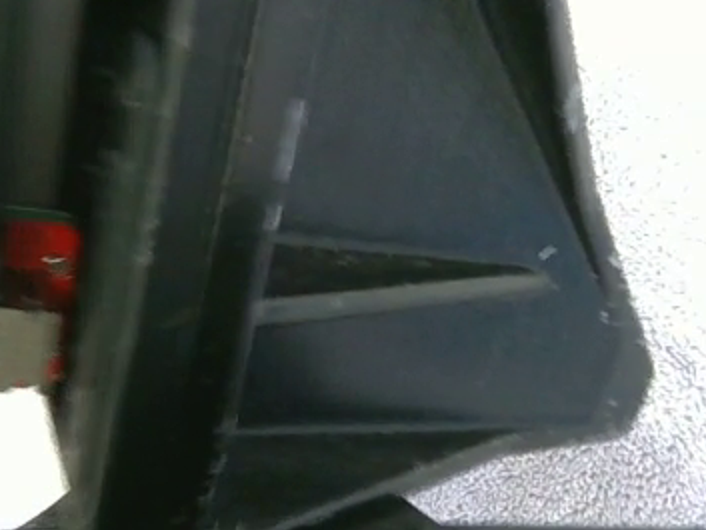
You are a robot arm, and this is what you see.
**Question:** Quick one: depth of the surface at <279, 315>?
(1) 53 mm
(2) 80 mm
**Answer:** 2

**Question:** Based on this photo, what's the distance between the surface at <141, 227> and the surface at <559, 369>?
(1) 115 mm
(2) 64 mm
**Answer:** 2

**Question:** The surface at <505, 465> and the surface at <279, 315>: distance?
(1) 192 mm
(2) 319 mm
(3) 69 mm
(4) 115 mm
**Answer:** 4

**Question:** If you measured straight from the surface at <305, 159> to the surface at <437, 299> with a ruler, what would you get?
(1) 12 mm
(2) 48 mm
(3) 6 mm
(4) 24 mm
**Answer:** 4

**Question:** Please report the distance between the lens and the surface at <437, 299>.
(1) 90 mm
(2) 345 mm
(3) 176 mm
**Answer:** 1

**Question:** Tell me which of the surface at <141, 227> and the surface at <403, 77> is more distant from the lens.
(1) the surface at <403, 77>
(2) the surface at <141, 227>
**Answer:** 1

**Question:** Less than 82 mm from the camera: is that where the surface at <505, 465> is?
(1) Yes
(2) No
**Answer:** 2

